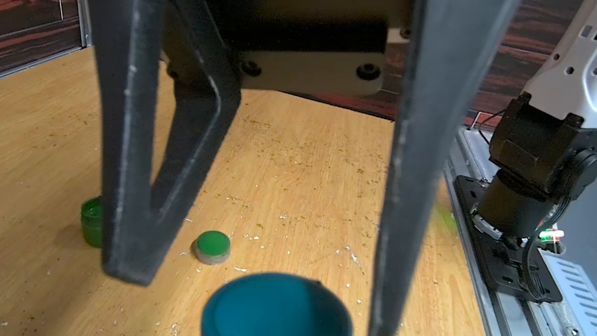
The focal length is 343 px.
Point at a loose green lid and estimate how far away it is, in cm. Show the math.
Location: (213, 246)
Opposite edges: (191, 248), (230, 248)
Size in the image = 230 − 191 = 39 px
Physical size ≈ 3.7 cm
Depth = focal length × physical size ÷ size in the image = 343 × 3.7 ÷ 39 = 32.5 cm
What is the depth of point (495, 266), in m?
0.365
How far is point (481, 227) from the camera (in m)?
0.417
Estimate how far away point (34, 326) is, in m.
0.252
